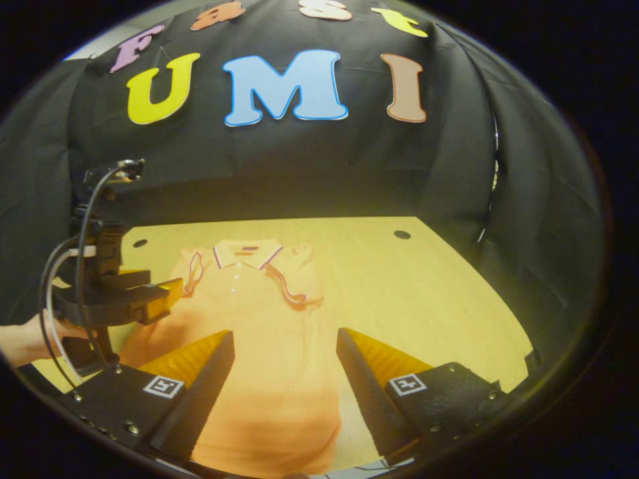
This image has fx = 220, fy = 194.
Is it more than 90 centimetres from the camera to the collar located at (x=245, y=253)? No
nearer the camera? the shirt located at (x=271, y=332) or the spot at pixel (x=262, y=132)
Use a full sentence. Of the shirt located at (x=271, y=332) and the spot at pixel (x=262, y=132), the camera is closer to the shirt located at (x=271, y=332).
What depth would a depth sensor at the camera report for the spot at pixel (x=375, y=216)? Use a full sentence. The depth of the spot at pixel (x=375, y=216) is 73.0 centimetres.
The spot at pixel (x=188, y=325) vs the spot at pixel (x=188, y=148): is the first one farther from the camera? No
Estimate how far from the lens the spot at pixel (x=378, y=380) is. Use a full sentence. In this image, the depth of the spot at pixel (x=378, y=380) is roughly 7.8 centimetres.
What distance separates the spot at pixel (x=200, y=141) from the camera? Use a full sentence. Measured from the camera, the spot at pixel (x=200, y=141) is 49.5 centimetres away.
